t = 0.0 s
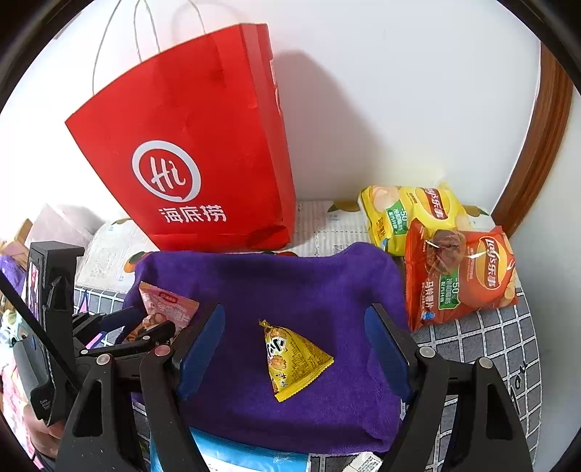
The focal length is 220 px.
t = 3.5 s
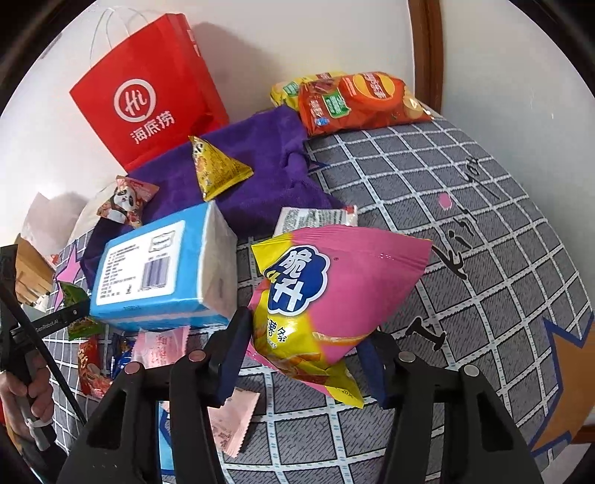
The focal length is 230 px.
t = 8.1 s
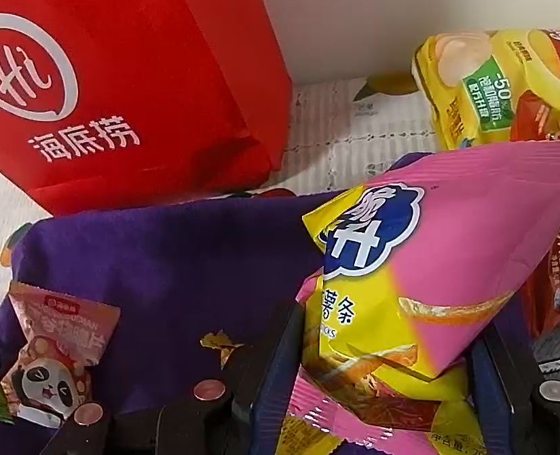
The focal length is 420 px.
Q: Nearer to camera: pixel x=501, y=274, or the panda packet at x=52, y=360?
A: Pixel x=501, y=274
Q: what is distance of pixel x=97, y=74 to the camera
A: 19.3 cm
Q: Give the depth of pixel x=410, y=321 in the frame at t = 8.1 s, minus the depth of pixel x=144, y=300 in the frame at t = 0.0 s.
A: -12.2 cm
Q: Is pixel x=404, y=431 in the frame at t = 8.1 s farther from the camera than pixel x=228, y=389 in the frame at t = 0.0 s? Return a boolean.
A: False
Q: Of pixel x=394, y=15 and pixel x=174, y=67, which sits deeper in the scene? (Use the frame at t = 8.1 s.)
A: Pixel x=394, y=15
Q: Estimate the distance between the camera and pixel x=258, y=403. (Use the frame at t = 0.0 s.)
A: 19.3 cm
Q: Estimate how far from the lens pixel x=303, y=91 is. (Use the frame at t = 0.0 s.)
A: 23.2 cm
